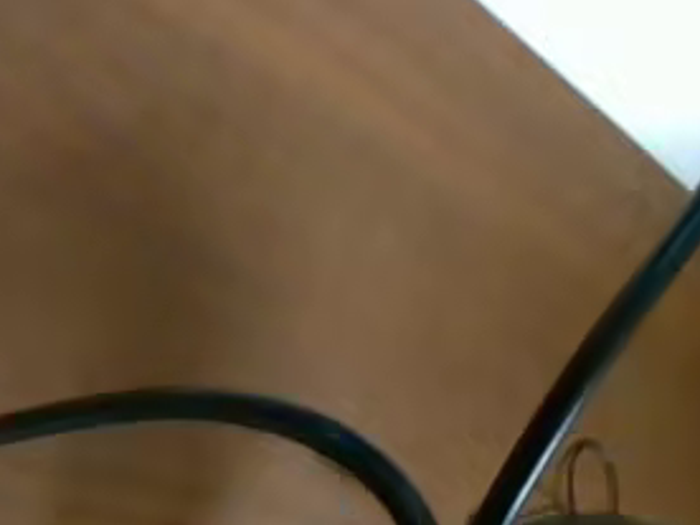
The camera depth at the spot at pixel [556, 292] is 63.0 cm.
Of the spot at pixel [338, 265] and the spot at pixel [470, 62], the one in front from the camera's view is the spot at pixel [338, 265].
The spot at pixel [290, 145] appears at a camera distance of 47.7 cm.
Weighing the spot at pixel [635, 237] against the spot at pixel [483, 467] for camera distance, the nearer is the spot at pixel [483, 467].
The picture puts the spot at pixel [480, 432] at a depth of 55.2 cm.
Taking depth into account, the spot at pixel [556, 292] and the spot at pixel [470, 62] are 18.6 cm apart.
